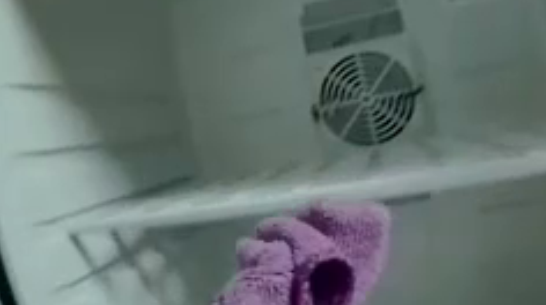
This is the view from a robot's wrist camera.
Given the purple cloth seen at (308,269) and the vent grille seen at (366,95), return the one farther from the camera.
The vent grille.

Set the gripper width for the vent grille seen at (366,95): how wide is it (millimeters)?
81 millimeters.

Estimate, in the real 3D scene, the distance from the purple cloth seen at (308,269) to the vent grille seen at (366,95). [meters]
0.225 meters.

